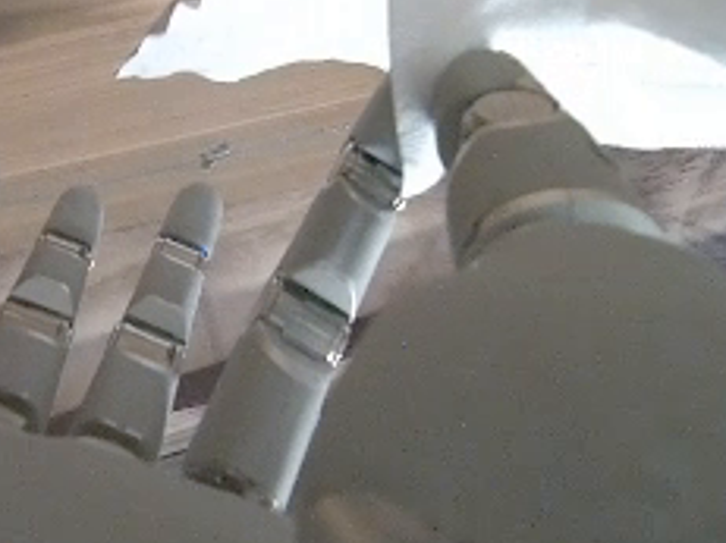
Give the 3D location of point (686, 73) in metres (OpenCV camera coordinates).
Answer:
(0.062, -0.037, 0.169)

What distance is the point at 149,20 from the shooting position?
21.0cm

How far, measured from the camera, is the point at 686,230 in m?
0.865

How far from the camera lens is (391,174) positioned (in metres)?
0.147

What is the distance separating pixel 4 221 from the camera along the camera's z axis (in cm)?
45.4

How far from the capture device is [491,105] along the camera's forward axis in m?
0.119

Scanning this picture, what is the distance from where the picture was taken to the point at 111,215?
1.847 ft

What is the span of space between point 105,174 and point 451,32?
1.045 feet

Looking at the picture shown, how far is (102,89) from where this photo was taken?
0.255 metres

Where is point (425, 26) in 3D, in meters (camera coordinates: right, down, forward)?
(0.010, -0.041, 0.137)

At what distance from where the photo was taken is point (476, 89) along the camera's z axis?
0.127 metres

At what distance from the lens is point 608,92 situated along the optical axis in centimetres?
16.6

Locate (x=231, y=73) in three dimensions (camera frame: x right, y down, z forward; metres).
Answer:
(-0.052, -0.072, 0.271)

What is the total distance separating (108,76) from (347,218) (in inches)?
5.77
